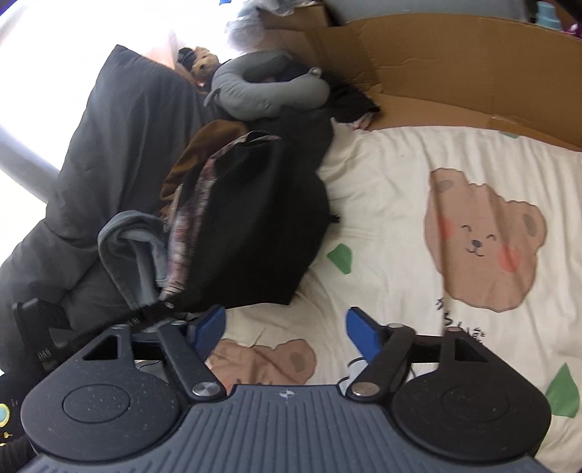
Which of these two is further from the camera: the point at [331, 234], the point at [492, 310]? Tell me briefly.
That's the point at [331, 234].
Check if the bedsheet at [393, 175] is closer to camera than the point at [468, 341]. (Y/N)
N
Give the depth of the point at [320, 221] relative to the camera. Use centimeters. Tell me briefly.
Maybe 44.0 centimetres.
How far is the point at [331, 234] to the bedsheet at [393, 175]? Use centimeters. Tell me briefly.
The distance is about 15.0 centimetres.
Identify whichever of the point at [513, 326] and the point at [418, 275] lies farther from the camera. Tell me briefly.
Looks like the point at [418, 275].
